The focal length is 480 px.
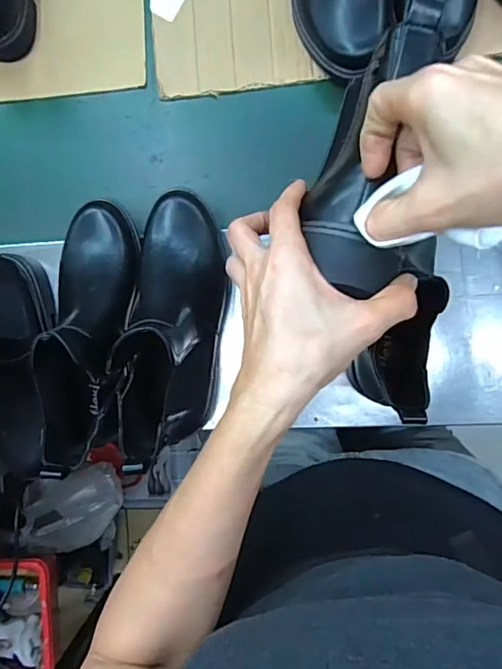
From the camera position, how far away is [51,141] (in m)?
0.587

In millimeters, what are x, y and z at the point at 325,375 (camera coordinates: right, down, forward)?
(39, 22, 264)

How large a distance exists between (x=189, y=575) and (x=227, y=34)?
1.914 feet

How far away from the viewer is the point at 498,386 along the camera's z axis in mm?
542

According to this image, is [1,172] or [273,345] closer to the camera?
[273,345]

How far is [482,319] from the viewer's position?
54.2cm

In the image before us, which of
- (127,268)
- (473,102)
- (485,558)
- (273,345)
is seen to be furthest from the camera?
(127,268)

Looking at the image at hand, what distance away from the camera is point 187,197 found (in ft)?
1.708

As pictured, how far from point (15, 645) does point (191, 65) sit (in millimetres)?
835

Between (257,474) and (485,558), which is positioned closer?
(257,474)

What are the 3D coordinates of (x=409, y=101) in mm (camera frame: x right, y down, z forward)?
(71, -106, 225)

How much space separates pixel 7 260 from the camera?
0.507 m

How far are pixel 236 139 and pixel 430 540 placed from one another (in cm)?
47.0

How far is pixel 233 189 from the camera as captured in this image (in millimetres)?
578

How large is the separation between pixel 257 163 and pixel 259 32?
15.3 cm

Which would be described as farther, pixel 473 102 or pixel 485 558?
pixel 485 558

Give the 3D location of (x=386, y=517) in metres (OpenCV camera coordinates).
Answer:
(0.102, 0.139, 0.377)

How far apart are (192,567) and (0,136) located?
22.23 inches

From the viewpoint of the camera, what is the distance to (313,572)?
33.4 cm

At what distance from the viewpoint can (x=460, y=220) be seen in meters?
0.223

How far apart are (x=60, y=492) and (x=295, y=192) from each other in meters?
0.834

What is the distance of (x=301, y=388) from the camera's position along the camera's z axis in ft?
0.852

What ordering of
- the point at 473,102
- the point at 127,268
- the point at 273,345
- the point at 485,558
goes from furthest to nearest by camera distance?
the point at 127,268 > the point at 485,558 > the point at 273,345 > the point at 473,102
